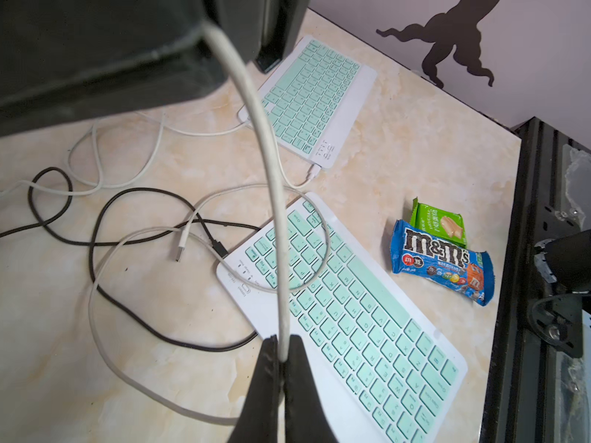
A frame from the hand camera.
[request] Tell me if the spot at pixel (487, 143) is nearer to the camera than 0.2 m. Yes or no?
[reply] No.
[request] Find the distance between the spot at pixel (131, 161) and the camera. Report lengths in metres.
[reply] Roughly 0.278 m.
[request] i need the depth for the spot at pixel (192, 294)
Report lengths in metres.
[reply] Roughly 0.241 m.
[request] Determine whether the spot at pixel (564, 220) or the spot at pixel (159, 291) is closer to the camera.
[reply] The spot at pixel (159, 291).
